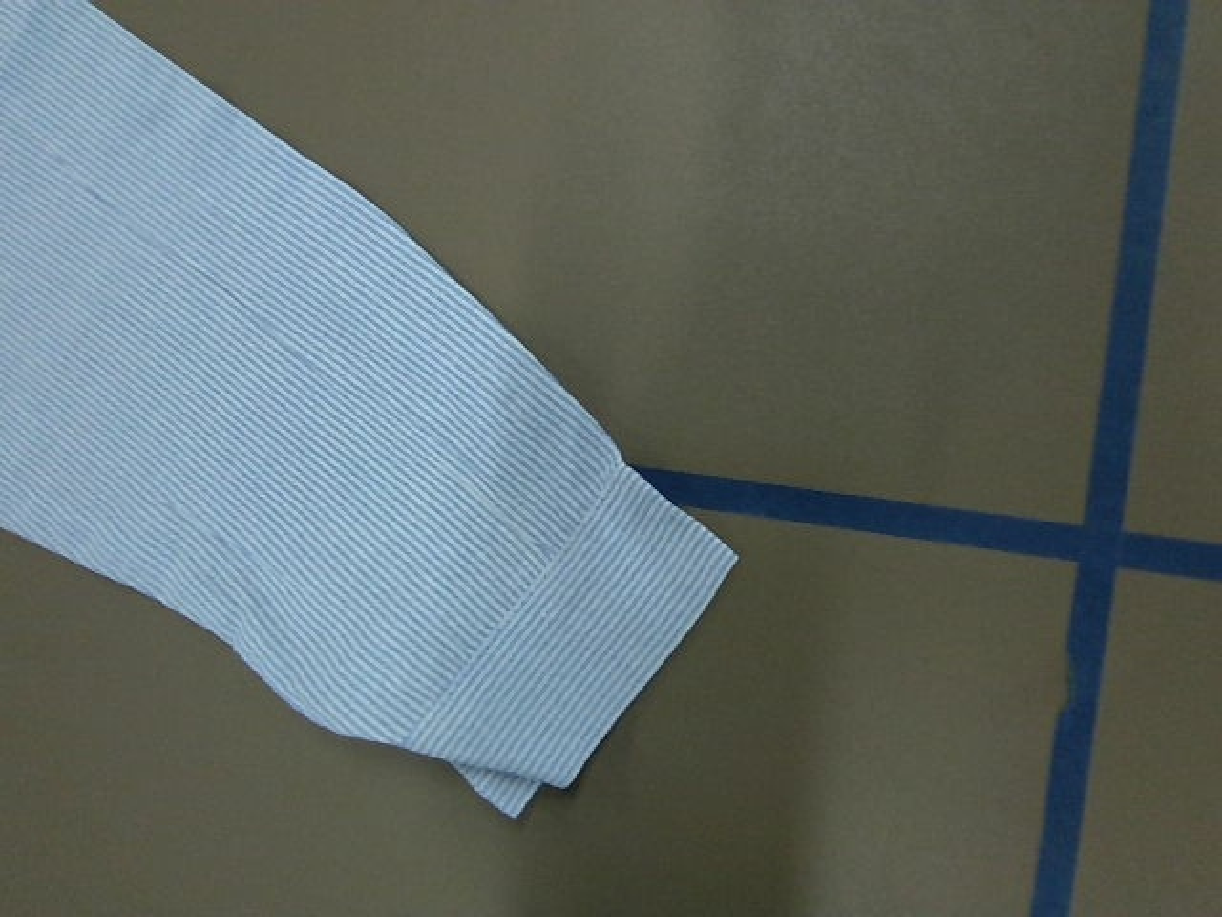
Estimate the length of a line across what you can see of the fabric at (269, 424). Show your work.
True size ≈ 14.3 cm
Edges: (149, 596), (403, 233)
Size in pixels = √((403 - 149)² + (596 - 233)²) = 443 px
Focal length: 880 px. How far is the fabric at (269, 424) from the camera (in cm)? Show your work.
Depth = focal length × true size / size in pixels = 880 × 14.3 / 443 = 28.4 cm
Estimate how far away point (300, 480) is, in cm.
27.7
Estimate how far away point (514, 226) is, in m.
0.27
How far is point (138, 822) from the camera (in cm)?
28.4
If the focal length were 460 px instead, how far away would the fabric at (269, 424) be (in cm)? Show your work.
Depth = focal length × true size / size in pixels = 460 × 14.3 / 443 = 14.8 cm
